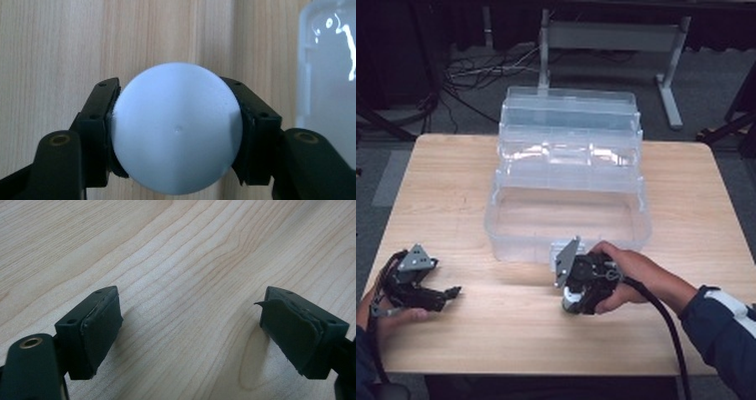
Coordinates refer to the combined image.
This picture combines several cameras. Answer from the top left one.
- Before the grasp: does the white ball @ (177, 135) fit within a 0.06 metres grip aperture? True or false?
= true
